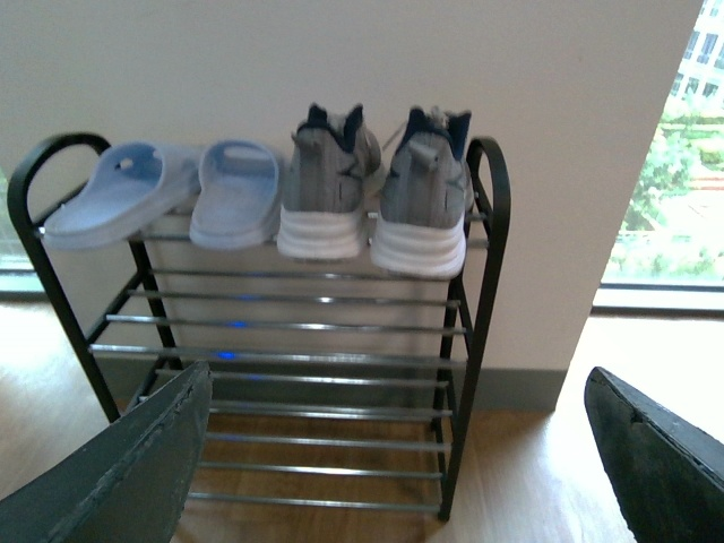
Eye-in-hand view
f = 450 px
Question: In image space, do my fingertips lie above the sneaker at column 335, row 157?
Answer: No.

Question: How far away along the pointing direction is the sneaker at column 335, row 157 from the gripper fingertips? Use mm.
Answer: Around 298 mm.

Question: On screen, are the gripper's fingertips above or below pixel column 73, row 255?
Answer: Below.

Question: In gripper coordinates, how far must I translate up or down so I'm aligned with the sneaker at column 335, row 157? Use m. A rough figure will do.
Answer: 0.03 m down.

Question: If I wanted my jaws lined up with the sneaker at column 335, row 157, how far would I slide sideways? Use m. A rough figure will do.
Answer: 0.03 m to the left.

